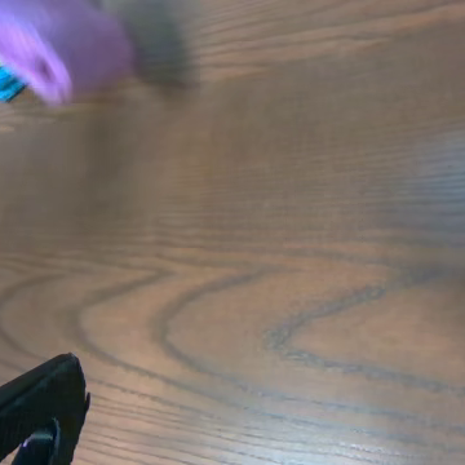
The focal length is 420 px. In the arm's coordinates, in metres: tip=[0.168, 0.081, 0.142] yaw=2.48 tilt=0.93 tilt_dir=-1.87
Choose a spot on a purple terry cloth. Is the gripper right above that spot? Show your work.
Purple terry cloth: at (54, 39)
Spot straight below the gripper: (401, 404)
Gap right in the image ~ -0.192 m
Gap up in the image ~ 0.233 m
Image right, in the arm's axes = (cos(yaw), sin(yaw)) = (cos(2.48), sin(2.48)) = (-0.789, 0.614)
Image up, in the arm's axes = (-sin(yaw), cos(yaw)) = (-0.614, -0.789)
Move = gap right * image right + gap up * image up = -0.192 * (-0.789, 0.614) + 0.233 * (-0.614, -0.789) = (0.008, -0.302) m
Goal = tip + move = (0.168, 0.081) + (0.008, -0.302) = (0.176, -0.221) m
Length of the move = sqrt(0.008**2 + (-0.302)**2) = 0.302 m
Lined up (within 0.02 m)? 0.302 >= 0.02, so no
